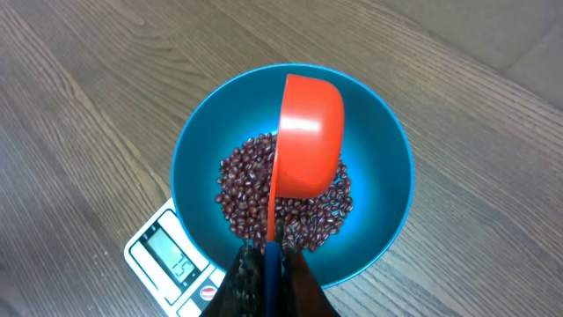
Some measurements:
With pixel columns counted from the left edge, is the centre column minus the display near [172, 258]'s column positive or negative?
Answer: positive
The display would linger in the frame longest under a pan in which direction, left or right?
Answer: left
